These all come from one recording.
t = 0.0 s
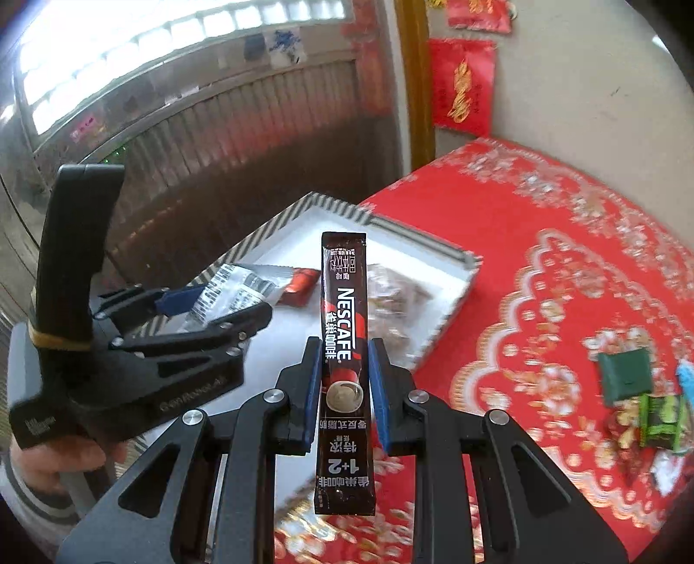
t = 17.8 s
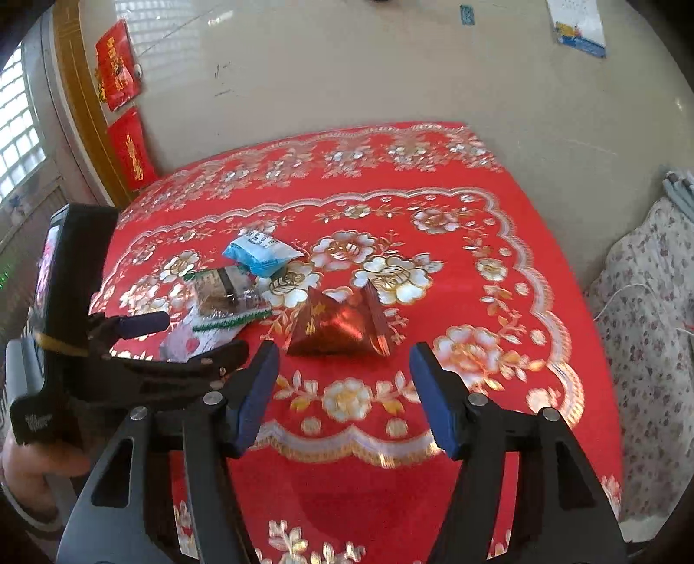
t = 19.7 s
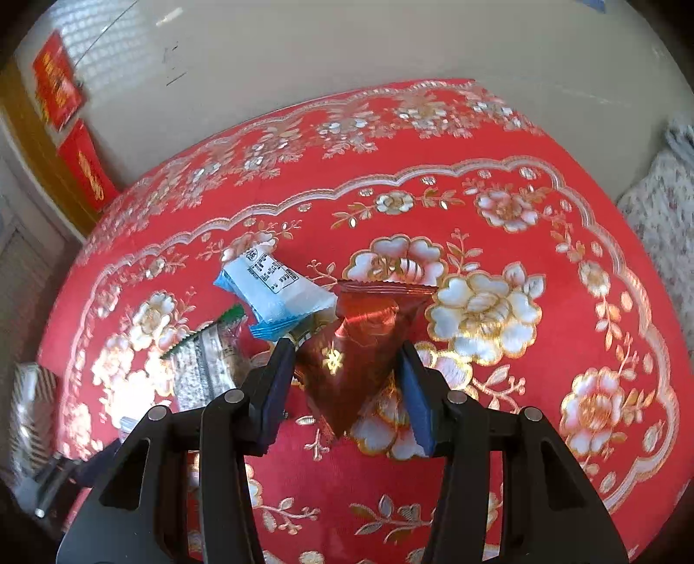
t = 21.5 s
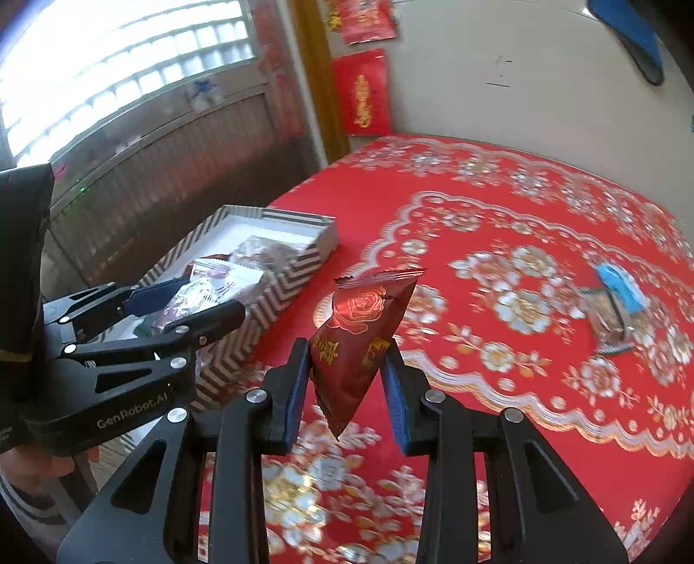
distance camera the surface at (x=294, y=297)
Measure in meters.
~0.276 metres.
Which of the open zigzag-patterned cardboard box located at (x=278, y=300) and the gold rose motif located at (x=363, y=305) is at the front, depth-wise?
The gold rose motif.
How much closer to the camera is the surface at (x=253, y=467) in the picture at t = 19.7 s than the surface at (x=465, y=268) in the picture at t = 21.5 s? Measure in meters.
0.151 metres.
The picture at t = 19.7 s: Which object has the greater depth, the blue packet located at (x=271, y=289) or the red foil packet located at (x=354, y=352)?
The blue packet.
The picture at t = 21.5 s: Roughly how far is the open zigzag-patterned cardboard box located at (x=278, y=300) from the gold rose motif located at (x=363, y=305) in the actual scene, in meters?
~0.172 metres.
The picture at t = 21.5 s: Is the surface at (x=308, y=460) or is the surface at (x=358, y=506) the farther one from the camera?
The surface at (x=308, y=460).
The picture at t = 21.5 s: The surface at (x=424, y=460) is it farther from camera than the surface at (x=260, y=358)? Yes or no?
No.
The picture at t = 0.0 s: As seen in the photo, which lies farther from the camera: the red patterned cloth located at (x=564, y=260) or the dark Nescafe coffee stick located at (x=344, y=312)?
The red patterned cloth.
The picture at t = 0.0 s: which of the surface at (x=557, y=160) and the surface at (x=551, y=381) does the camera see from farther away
The surface at (x=557, y=160).
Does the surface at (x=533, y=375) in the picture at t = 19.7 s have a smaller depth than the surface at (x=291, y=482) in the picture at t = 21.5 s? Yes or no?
Yes.
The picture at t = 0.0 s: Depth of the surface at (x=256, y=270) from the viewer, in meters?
~0.197 metres.
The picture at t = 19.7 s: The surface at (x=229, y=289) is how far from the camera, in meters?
~0.158 metres.
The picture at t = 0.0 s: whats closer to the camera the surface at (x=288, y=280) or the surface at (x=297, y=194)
The surface at (x=288, y=280).
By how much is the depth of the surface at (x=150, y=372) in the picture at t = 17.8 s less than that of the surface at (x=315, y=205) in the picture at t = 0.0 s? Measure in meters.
0.230 metres.
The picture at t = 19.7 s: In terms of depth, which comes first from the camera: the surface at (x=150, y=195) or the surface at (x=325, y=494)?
The surface at (x=325, y=494).
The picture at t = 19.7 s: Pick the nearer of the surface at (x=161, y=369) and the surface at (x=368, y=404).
The surface at (x=368, y=404).
